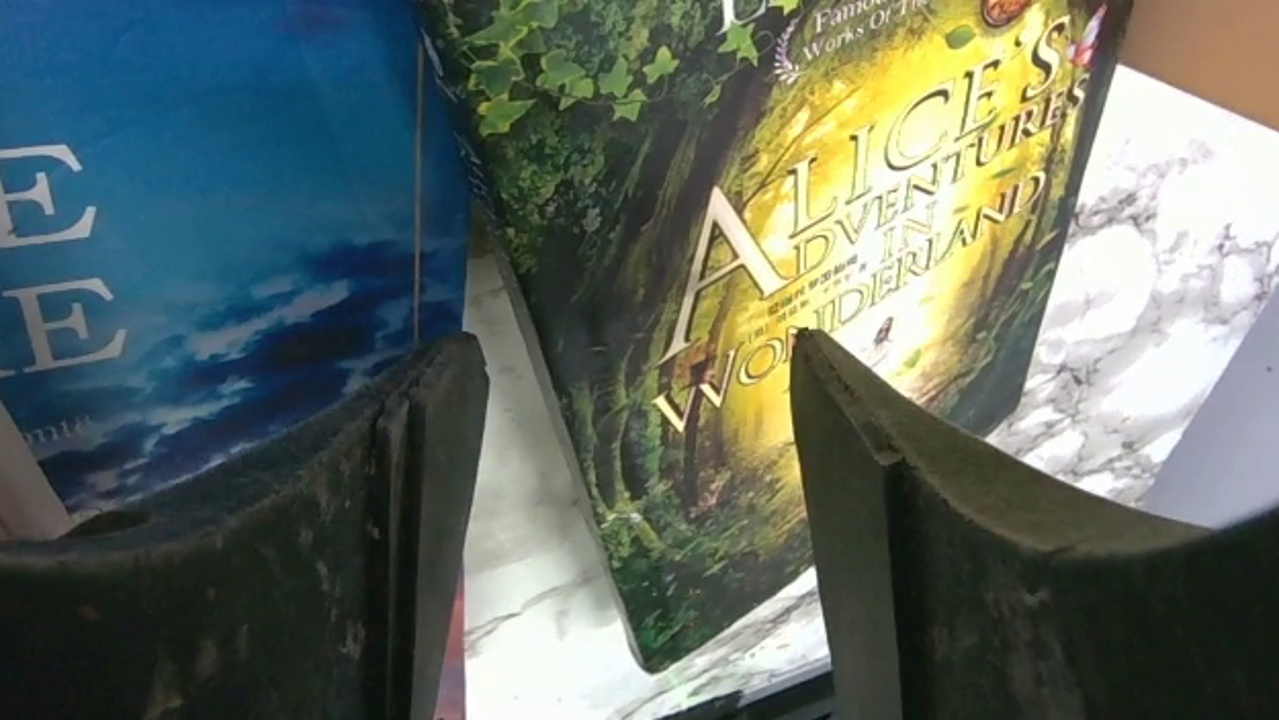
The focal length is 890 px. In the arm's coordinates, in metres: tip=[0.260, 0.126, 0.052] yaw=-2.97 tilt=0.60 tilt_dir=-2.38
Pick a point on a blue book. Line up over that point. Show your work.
Blue book: at (107, 60)
Where the gripper would land: (616, 329)
Gap right in the image ≈ -0.061 m
Gap up in the image ≈ 0.059 m
Image right, in the arm's axes = (cos(yaw), sin(yaw)) = (cos(-2.97), sin(-2.97)) = (-0.985, -0.171)
Image up, in the arm's axes = (-sin(yaw), cos(yaw)) = (0.171, -0.985)
Move = gap right × image right + gap up × image up = -0.061 × (-0.985, -0.171) + 0.059 × (0.171, -0.985) = (0.070, -0.048) m
Target = tip + move = (0.260, 0.126) + (0.070, -0.048) = (0.330, 0.078) m
Distance to move = √(0.070² + (-0.048)²) = 0.085 m
Lined up to begin with (within 0.02 m)? 0.085 ≥ 0.02, so no
